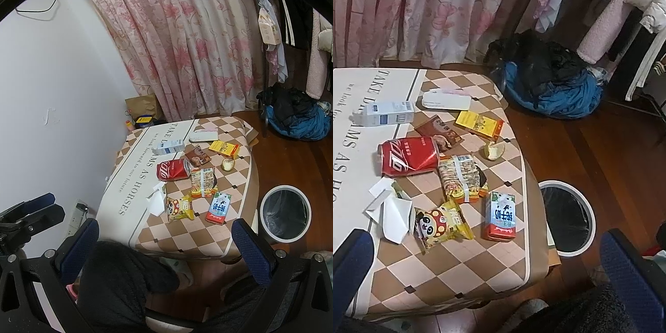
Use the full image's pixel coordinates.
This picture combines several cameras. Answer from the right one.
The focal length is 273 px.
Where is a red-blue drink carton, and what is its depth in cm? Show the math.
Pixel: (501, 216)
Edges: (485, 216), (516, 216)
Apparent size = 516 − 485 = 31 px
Real size ≈ 5.5 cm
Depth = focal length × real size / apparent size = 273 × 5.5 / 31 = 48.4 cm
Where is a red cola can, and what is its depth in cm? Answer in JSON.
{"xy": [408, 156], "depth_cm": 47.0}
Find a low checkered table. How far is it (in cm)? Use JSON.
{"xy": [474, 267], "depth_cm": 42.8}
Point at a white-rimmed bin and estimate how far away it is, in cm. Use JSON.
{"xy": [565, 216], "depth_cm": 86.5}
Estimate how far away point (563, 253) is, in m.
0.674
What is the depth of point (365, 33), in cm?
101.5
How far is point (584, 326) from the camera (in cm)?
40.2
